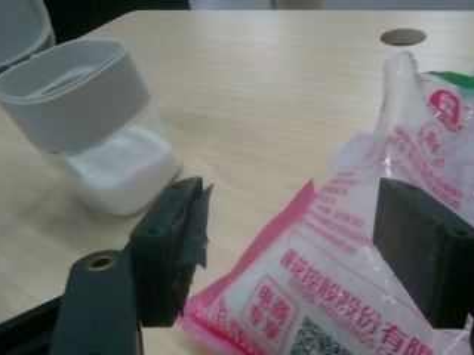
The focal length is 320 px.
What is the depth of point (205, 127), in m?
0.305
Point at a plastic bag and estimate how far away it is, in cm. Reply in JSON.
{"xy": [320, 286], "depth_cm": 12.1}
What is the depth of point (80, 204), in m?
0.259
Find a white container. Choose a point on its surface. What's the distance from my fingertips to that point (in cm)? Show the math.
Where the fingertips would meet: pixel (285, 196), depth ≈ 11.2 cm
White container: pixel (71, 95), depth ≈ 17.3 cm
Ahead = object depth − fingertip depth = 17.3 − 11.2 = 6.1 cm
Right of the fingertips ≈ -11.0 cm
Down from the fingertips ≈ -5.1 cm
Total distance = √(ahead² + right² + down²) = √(6.1² + (-11.0)² + (-5.1)²) = 13.6 cm
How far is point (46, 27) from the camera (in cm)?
22.5
